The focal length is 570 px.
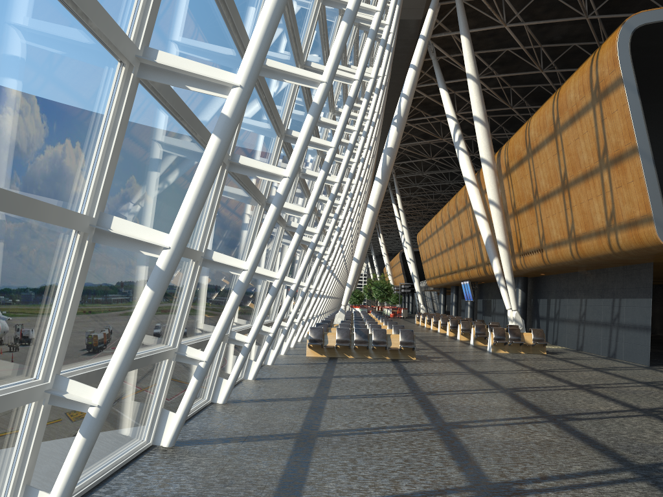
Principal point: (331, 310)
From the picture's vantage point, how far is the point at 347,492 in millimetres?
5098

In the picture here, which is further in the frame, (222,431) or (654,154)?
(654,154)

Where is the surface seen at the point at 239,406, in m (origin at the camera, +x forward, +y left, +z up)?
(8.99, 1.45, -1.51)

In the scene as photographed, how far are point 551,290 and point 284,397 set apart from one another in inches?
728

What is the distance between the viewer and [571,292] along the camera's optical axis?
22.7m

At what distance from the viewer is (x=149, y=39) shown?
376 cm

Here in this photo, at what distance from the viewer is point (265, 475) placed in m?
5.52

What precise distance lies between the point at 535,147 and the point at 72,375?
18.2 metres

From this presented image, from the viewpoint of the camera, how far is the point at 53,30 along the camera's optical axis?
114 inches

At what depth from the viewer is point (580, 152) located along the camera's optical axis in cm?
1581

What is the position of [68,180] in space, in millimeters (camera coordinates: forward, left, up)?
(3417, 1576, 776)

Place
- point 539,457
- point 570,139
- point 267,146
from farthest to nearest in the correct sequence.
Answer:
point 570,139 → point 267,146 → point 539,457

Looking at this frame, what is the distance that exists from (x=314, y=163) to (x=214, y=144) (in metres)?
10.7

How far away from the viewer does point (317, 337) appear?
55.7 feet

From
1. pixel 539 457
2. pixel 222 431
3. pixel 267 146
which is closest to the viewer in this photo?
pixel 539 457

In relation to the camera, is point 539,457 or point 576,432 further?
point 576,432

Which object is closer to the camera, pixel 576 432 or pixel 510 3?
pixel 576 432

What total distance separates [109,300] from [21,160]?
1689mm

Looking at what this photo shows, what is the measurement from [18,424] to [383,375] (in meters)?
9.98

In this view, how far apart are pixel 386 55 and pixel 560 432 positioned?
34.5 ft

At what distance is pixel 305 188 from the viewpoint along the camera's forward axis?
43.4ft

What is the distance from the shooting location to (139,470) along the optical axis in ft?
18.2

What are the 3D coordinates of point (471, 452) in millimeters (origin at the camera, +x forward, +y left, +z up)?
(6574, -1607, -1631)
